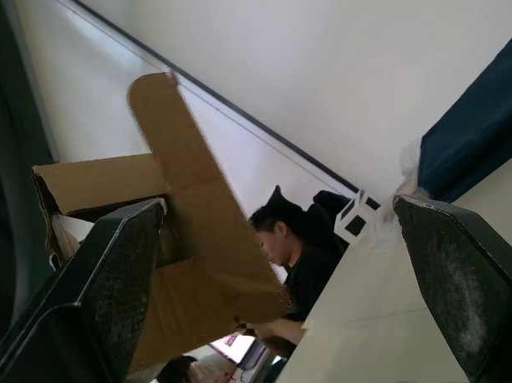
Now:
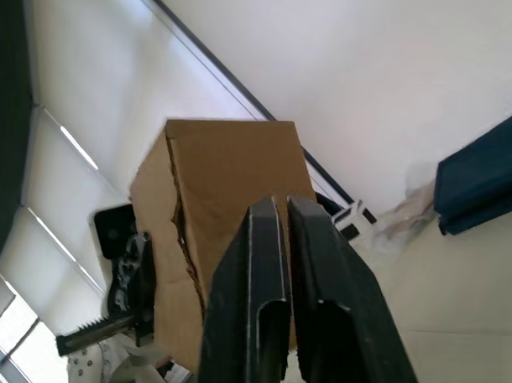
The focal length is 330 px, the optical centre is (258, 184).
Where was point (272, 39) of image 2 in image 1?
[248, 56]
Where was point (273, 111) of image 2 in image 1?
[266, 122]
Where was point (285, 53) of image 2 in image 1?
[263, 65]
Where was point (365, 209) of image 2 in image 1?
[368, 198]
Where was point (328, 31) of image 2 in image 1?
[297, 36]
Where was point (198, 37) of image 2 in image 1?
[183, 69]
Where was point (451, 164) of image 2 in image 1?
[433, 137]
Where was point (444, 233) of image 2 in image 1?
hidden
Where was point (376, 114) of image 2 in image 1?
[362, 103]
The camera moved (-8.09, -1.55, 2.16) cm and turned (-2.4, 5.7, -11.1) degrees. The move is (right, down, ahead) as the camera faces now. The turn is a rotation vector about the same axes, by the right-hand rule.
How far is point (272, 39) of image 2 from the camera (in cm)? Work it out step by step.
In image 1: (248, 56)
Lens distortion: small
With the camera's turn undone = (248, 56) rotated by (2.4, -5.7, 11.1) degrees = (242, 37)
Parallax in x = 242 - 272 = -30 px
Pixels from centre = 242 - 258 = -16 px
Depth = (focal length * move right - pixels from centre * move ahead) / parallax = (330 * (-8.09) - (-16) * 2.16) / (-30) = (-2669.7 - (-34.56)) / (-30) = -2635.14 / (-30) = 87.8 cm
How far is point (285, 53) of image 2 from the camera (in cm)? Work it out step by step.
In image 1: (263, 65)
Lens distortion: small
With the camera's turn undone = (263, 65) rotated by (2.4, -5.7, 11.1) degrees = (255, 49)
Parallax in x = 255 - 285 = -30 px
Pixels from centre = 255 - 258 = -3 px
Depth = (focal length * move right - pixels from centre * move ahead) / parallax = (330 * (-8.09) - (-3) * 2.16) / (-30) = (-2669.7 - (-6.48)) / (-30) = -2663.22 / (-30) = 88.8 cm
